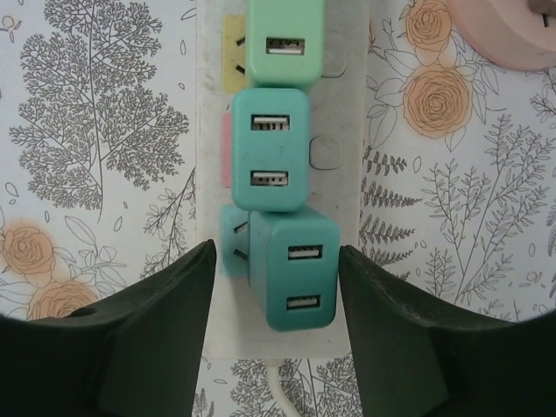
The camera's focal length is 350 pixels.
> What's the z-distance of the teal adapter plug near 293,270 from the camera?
The teal adapter plug near 293,270 sits about 0.117 m away.
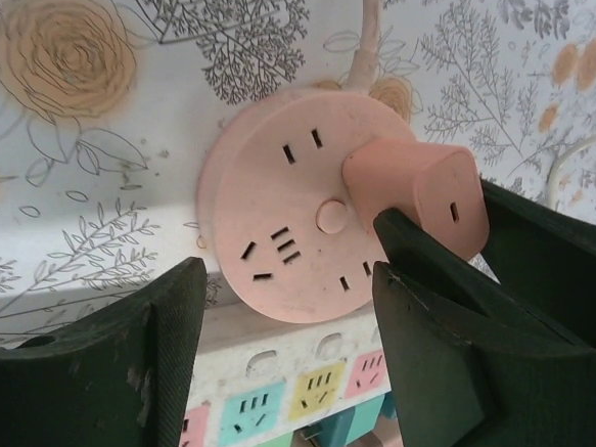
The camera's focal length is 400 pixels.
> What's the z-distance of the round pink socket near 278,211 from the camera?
The round pink socket near 278,211 sits about 0.157 m away.
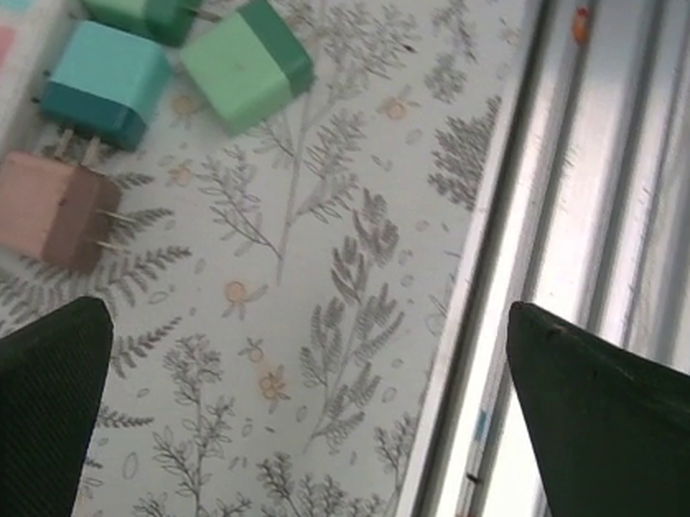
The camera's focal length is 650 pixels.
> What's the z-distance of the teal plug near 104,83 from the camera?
The teal plug near 104,83 sits about 0.261 m away.
